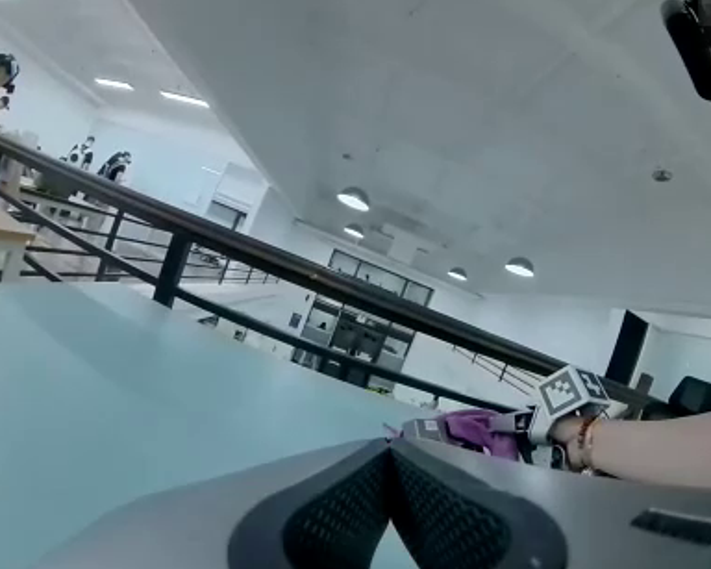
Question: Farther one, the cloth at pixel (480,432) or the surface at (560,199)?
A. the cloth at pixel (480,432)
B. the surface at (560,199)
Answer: B

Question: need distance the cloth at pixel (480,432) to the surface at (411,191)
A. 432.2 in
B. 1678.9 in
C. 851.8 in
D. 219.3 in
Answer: D

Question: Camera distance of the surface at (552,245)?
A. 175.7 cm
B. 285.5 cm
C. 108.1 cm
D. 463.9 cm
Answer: D

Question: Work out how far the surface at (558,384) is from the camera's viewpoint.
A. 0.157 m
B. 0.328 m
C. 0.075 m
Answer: B

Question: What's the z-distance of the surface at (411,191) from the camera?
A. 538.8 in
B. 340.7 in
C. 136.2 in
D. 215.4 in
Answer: D

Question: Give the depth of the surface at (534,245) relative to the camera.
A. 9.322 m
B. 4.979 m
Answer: B

